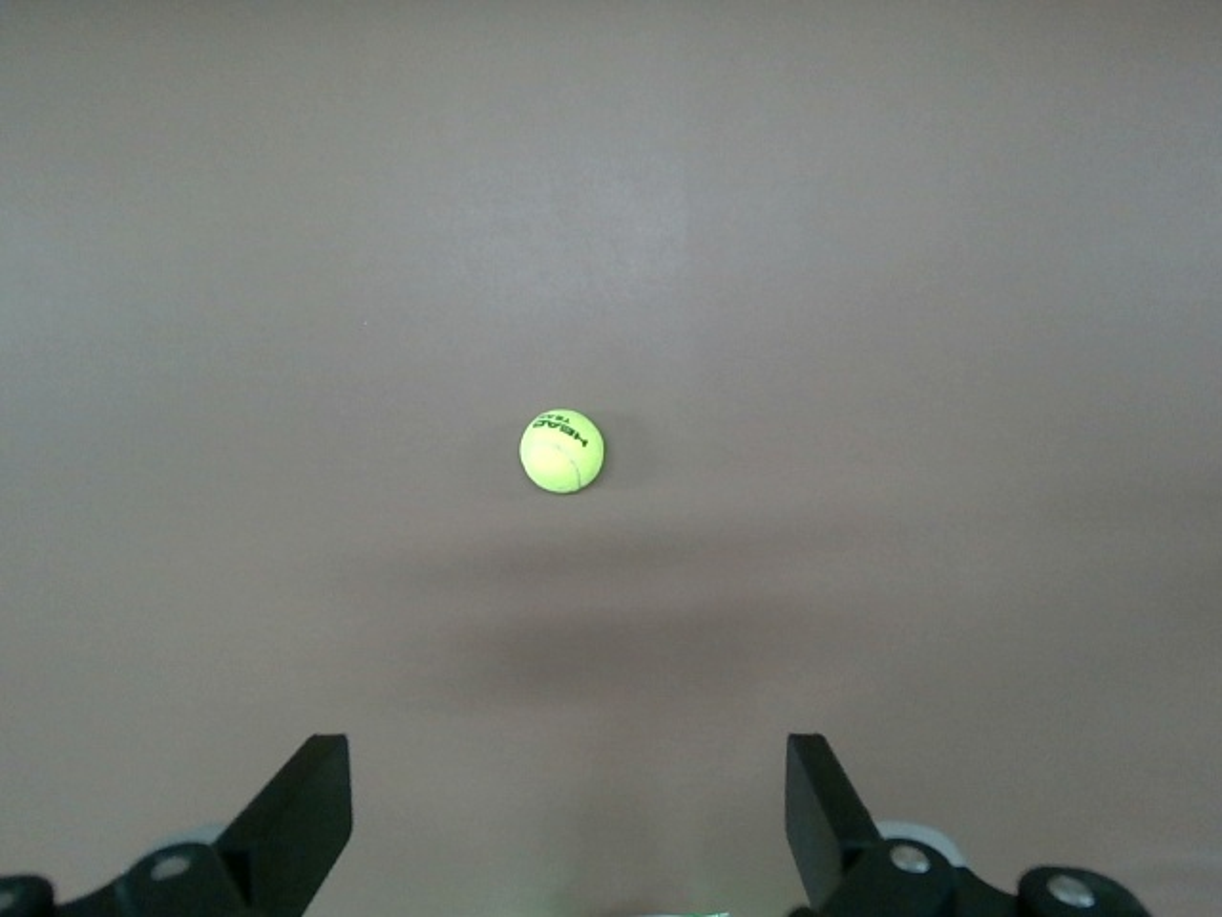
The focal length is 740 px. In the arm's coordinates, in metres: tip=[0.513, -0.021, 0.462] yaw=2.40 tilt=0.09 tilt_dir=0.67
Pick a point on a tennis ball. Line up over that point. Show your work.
Tennis ball: pixel (562, 440)
Spot straight below the gripper: (612, 443)
Error right in the image ≈ -0.037 m
Error up in the image ≈ 0.011 m
Image right, in the arm's axes = (cos(yaw), sin(yaw)) = (cos(2.40), sin(2.40)) = (-0.737, 0.675)
Image up, in the arm's axes = (-sin(yaw), cos(yaw)) = (-0.675, -0.737)
Move = error right × image right + error up × image up = -0.037 × (-0.737, 0.675) + 0.011 × (-0.675, -0.737) = (0.020, -0.033) m
New position = tip + move = (0.513, -0.021) + (0.020, -0.033) = (0.533, -0.054) m
Distance to move = √(0.020² + (-0.033)²) = 0.039 m
Lined up already (within 0.02 m)? 0.039 ≥ 0.02, so no
